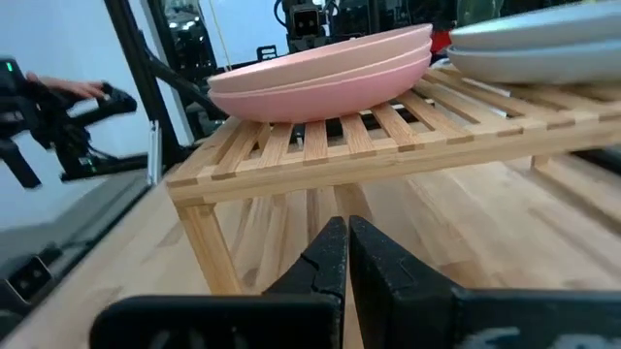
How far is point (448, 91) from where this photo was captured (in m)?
0.266

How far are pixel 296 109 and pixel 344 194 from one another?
0.295m

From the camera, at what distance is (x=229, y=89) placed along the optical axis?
226 millimetres

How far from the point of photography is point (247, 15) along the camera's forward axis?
7.937 feet

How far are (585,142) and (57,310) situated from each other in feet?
1.656

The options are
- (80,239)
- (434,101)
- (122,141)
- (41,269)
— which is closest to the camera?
(434,101)

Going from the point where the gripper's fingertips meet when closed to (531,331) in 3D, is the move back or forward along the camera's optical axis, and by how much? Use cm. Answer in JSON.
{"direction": "back", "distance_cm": 7.3}

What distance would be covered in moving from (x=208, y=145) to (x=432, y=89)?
19.9 cm

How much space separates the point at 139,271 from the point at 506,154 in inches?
16.23

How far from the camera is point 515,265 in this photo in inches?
11.72

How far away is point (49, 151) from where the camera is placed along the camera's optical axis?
68.9 centimetres

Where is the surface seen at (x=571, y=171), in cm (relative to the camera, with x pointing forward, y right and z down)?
(43.3, 35.8, -0.7)

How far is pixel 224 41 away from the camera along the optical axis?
98.56 inches

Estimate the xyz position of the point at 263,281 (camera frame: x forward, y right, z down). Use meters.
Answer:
(0.339, -0.054, 0.114)

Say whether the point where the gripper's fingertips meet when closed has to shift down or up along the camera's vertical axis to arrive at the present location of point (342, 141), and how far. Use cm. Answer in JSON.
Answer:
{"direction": "up", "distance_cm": 4.0}

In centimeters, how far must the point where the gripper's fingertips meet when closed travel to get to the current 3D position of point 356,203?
35.4

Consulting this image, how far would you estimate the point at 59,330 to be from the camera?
12.85 inches

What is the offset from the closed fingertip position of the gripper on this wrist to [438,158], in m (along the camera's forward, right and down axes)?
(0.069, 0.060, -0.028)

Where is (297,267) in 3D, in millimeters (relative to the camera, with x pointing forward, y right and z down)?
(69, -4, 20)

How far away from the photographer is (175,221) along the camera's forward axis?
0.502 metres

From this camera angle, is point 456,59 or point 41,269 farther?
point 41,269

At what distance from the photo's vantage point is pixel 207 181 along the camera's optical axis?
7.27 inches

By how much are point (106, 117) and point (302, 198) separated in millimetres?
601

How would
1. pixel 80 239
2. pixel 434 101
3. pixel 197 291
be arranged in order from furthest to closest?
pixel 80 239 > pixel 197 291 > pixel 434 101

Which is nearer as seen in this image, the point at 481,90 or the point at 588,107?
the point at 588,107

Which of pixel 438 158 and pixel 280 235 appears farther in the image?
pixel 280 235

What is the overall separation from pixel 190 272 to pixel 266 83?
0.269m
